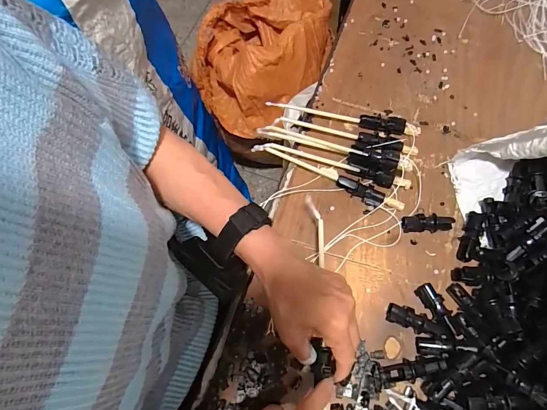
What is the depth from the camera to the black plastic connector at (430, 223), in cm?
44.4
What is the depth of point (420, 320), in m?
0.39
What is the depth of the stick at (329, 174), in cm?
45.5
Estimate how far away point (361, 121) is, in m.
0.48
